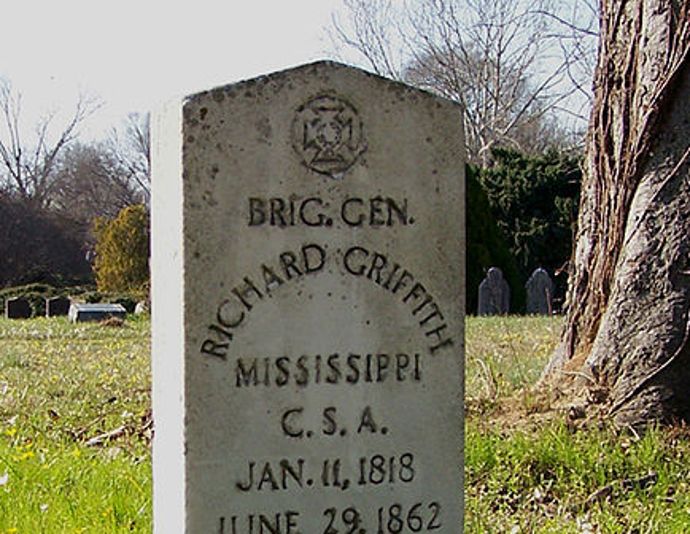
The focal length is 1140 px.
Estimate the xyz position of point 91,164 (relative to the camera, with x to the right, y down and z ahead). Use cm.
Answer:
(-1199, -482, 5426)

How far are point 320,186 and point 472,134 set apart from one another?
40242mm

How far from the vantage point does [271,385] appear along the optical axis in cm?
266

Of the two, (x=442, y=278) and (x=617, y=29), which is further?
(x=617, y=29)

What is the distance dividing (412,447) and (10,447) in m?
3.27

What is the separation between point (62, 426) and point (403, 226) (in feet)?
13.8

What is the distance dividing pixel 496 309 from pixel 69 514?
59.1 feet

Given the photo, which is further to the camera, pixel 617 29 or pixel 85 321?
pixel 85 321

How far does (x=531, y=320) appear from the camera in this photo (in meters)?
16.3

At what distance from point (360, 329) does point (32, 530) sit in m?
1.92

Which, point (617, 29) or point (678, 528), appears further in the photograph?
point (617, 29)

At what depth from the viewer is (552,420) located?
17.6 feet

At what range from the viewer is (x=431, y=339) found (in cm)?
280

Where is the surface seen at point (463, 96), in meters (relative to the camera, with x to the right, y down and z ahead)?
(4.25, -6.11, 41.51)

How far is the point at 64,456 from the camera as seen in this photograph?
5.33 metres

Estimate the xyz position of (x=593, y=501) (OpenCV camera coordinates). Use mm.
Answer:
(1039, 979, 4713)

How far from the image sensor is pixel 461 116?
111 inches

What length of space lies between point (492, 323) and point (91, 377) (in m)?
7.62

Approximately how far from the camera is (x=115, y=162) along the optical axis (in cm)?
5412

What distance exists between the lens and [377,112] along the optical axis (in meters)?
2.73

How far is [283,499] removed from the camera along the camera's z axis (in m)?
2.67

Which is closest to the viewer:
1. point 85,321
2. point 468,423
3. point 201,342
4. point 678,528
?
point 201,342

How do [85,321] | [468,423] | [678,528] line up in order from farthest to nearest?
[85,321]
[468,423]
[678,528]
